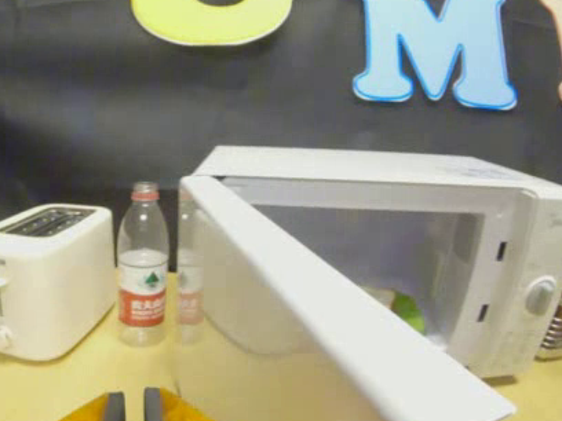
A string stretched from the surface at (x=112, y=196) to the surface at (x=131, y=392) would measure 17 in.
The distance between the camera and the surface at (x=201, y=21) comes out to 28 in.
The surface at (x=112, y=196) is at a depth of 30 in.
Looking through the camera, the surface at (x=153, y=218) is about 21 in away.
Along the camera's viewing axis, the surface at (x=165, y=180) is 30 in out.
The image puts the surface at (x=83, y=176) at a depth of 29 in.
